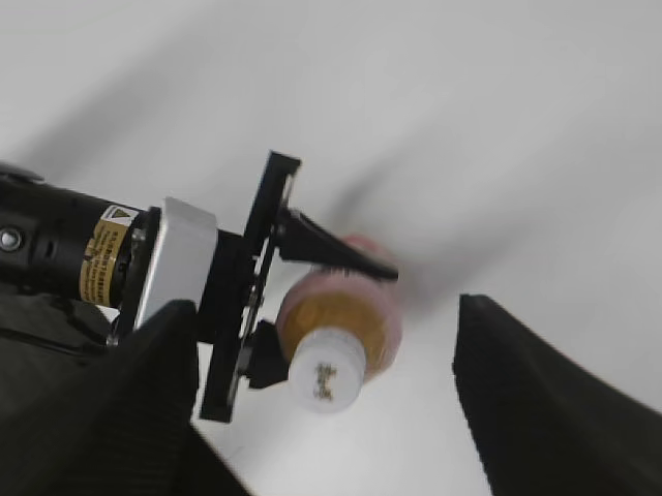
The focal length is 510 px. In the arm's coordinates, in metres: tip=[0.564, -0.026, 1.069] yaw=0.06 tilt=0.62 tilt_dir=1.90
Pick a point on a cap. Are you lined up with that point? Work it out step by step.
Cap: pixel (327, 371)
Going straight down, the gripper lands at: (377, 324)
Error right in the picture ≈ -0.017 m
Error up in the picture ≈ -0.018 m
Picture right, in the arm's axes = (cos(yaw), sin(yaw)) = (cos(0.06), sin(0.06)) = (0.998, 0.060)
Picture up, in the arm's axes = (-sin(yaw), cos(yaw)) = (-0.060, 0.998)
Move = error right · picture right + error up · picture up = -0.017 · (0.998, 0.060) + (-0.018) · (-0.060, 0.998) = (-0.016, -0.019) m
Target = tip + move = (0.564, -0.026) + (-0.016, -0.019) = (0.548, -0.045) m
Length of the move = √((-0.016)² + (-0.019)²) = 0.025 m
Lined up (within 0.02 m)? 0.025 ≥ 0.02, so no
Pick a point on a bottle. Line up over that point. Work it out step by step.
Bottle: pixel (347, 310)
Going straight down, the gripper lands at: (377, 324)
Error right in the picture ≈ -0.015 m
Error up in the picture ≈ 0.008 m
Picture right, in the arm's axes = (cos(yaw), sin(yaw)) = (cos(0.06), sin(0.06)) = (0.998, 0.060)
Picture up, in the arm's axes = (-sin(yaw), cos(yaw)) = (-0.060, 0.998)
Move = error right · picture right + error up · picture up = -0.015 · (0.998, 0.060) + 0.008 · (-0.060, 0.998) = (-0.015, 0.007) m
Target = tip + move = (0.564, -0.026) + (-0.015, 0.007) = (0.549, -0.019) m
Length of the move = √((-0.015)² + 0.007²) = 0.017 m
Already lined up (within 0.02 m)? 0.017 < 0.02, so yes
